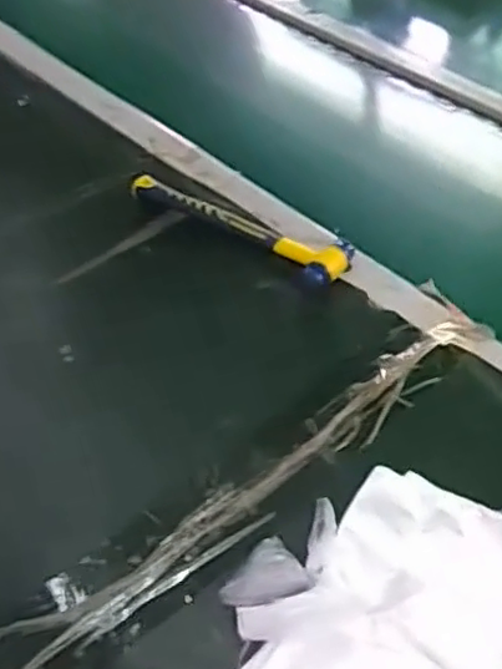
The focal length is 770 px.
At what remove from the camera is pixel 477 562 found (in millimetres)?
444

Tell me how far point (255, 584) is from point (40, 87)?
29.86 inches

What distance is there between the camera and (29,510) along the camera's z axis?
70.4 centimetres

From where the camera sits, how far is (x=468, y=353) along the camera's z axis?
0.612m

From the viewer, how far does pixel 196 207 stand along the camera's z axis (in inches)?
30.43

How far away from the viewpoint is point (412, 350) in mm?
626

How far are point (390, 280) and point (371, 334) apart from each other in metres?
0.083

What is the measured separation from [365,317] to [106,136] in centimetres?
42.9

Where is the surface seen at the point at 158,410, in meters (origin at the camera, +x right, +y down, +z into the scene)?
(-0.077, 0.066, 0.692)

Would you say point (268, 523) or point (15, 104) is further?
point (15, 104)

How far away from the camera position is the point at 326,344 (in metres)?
0.663

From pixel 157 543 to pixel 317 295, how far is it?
10.38 inches

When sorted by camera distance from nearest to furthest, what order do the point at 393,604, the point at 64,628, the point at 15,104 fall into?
the point at 393,604
the point at 64,628
the point at 15,104

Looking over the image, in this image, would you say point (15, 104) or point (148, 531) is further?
point (15, 104)

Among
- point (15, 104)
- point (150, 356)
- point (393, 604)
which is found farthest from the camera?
point (15, 104)

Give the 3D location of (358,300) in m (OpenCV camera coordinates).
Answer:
(0.097, -0.030, 0.685)

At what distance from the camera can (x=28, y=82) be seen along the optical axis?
3.380 feet

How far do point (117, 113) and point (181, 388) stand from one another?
16.50 inches

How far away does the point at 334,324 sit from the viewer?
2.194ft

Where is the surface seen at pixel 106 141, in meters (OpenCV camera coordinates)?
(-0.159, -0.218, 0.917)

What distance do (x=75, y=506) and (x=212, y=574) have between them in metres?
0.233

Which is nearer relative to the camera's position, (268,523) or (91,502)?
(268,523)

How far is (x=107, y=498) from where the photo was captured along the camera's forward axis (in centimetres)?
70.0
